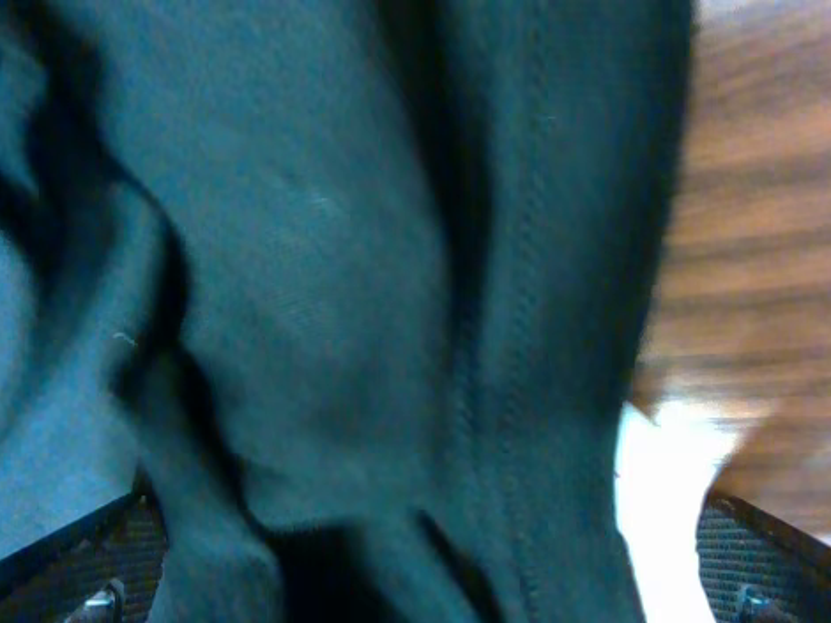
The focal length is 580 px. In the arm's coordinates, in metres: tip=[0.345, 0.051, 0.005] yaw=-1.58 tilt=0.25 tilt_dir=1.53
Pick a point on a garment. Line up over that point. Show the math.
Garment: pixel (331, 193)
Where the gripper would land: (433, 512)
Error right in the picture ≈ -0.014 m
Error up in the picture ≈ 0.055 m
Picture right, in the arm's axes = (cos(yaw), sin(yaw)) = (cos(-1.58), sin(-1.58)) = (-0.009, -1.000)
Picture up, in the arm's axes = (-sin(yaw), cos(yaw)) = (1.000, -0.009)
Move = error right * picture right + error up * picture up = -0.014 * (-0.009, -1.000) + 0.055 * (1.000, -0.009) = (0.055, 0.014) m
Goal = tip + move = (0.345, 0.051) + (0.055, 0.014) = (0.400, 0.065) m
Length of the move = sqrt(0.055^2 + 0.014^2) = 0.057 m
Lined up already (within 0.02 m)? 0.057 >= 0.02, so no
